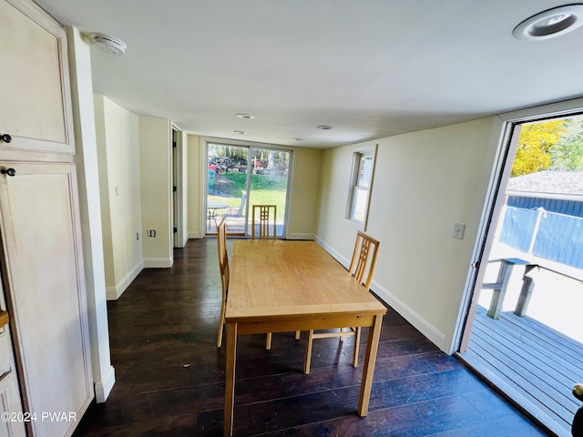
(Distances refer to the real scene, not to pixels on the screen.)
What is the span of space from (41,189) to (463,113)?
269 cm

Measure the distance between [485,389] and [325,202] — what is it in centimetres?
379

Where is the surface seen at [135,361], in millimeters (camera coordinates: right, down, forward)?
(-1208, 1109, 1790)

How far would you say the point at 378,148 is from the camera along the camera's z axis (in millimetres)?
3350

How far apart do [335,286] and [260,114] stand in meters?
1.83

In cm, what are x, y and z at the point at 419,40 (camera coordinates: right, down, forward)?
(52, -72, 93)

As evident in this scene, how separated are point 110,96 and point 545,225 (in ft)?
18.5

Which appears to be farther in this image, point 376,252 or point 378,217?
point 378,217

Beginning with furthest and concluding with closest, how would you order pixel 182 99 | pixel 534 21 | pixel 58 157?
pixel 182 99, pixel 58 157, pixel 534 21

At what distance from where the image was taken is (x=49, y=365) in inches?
42.1

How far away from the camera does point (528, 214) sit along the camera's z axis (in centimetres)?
358

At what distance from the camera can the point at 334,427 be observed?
1434 mm

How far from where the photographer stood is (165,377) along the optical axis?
66.0 inches

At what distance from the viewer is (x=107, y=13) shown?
94 centimetres

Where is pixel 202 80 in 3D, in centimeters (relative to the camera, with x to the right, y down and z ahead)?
(-60, -93, 157)

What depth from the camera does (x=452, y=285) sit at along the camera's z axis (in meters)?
2.14

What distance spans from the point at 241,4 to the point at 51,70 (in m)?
0.92

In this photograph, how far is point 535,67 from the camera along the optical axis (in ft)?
3.50

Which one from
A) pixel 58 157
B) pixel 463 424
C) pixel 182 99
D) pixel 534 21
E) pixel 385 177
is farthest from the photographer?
pixel 385 177

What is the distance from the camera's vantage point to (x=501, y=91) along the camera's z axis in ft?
4.48

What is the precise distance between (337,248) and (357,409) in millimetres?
3034

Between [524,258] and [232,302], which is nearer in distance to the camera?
[232,302]

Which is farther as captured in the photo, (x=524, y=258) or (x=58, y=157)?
(x=524, y=258)
